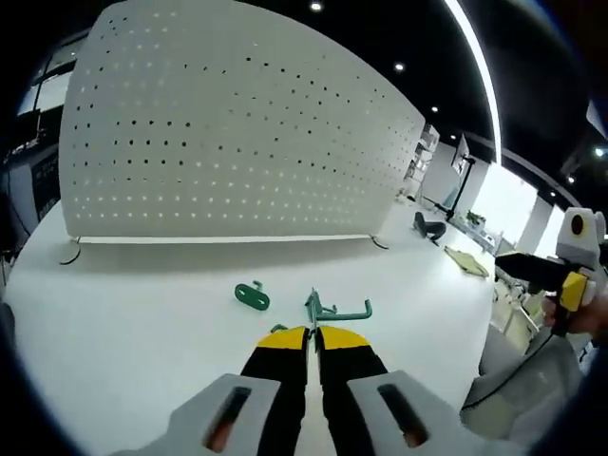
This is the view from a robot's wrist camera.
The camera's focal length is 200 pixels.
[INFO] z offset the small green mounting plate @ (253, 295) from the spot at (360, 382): 6.6 inches
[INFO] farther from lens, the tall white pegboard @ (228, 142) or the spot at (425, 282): The spot at (425, 282)
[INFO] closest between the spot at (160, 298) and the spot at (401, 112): The spot at (160, 298)
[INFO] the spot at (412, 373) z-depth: 7.3 inches
